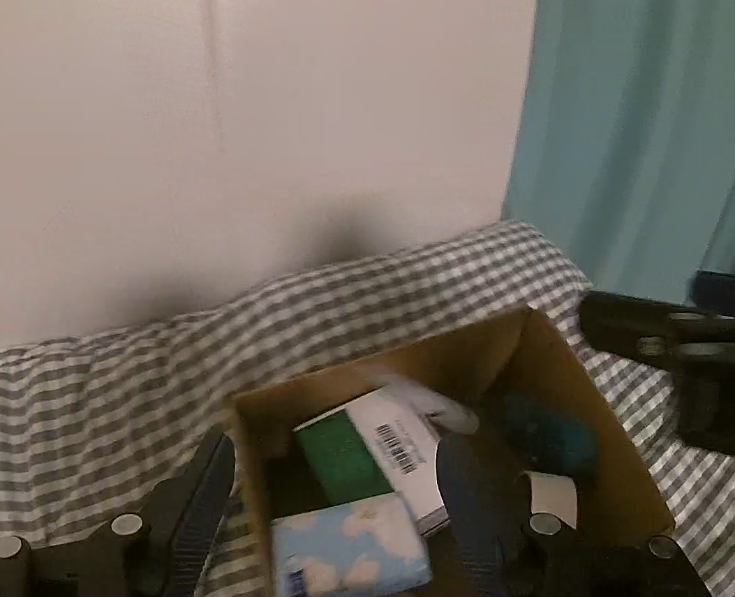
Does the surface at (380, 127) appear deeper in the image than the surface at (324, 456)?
yep

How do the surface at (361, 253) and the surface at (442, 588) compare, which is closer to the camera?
surface at (442, 588)

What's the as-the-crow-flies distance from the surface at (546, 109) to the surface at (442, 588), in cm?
49

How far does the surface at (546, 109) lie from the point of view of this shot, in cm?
44

